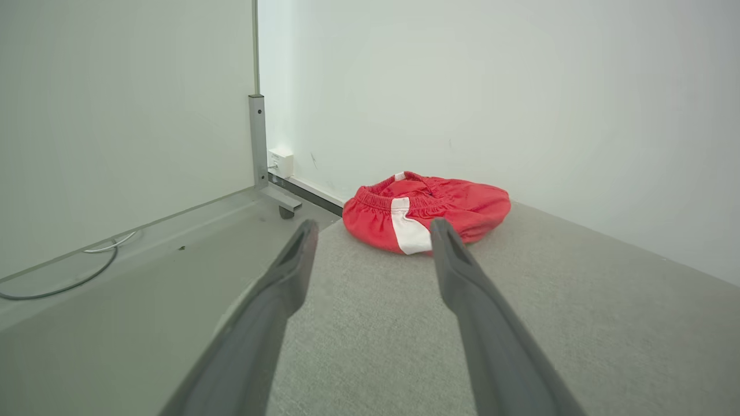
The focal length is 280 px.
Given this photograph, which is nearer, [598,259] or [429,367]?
[429,367]

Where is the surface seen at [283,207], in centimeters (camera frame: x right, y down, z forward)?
(-28.6, -4.4, 94.0)

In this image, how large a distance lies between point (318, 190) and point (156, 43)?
0.58m

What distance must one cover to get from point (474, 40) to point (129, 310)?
0.97m

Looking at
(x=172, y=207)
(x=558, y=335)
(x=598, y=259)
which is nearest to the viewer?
(x=558, y=335)

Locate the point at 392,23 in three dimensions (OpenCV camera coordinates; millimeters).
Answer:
(58, -494, 690)

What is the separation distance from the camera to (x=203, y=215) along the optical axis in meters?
0.94

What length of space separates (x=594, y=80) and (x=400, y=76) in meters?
0.42

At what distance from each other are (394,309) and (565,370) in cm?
15.4

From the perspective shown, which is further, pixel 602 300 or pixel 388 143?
pixel 388 143

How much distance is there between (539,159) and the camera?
0.62 metres

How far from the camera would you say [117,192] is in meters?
0.66

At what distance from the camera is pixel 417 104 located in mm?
729

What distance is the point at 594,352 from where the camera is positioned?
0.25 m

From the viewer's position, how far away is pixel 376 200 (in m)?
0.36

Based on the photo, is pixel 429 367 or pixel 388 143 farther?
pixel 388 143

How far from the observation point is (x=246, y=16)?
74.1 cm

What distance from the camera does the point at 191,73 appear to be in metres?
0.69

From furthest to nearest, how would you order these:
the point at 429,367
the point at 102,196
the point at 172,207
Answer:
the point at 172,207, the point at 102,196, the point at 429,367

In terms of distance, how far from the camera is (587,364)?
0.24 m

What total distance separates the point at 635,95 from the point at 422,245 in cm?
54.2

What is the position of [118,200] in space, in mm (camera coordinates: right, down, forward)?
(-613, -49, 667)

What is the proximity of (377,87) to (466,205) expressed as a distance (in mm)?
534
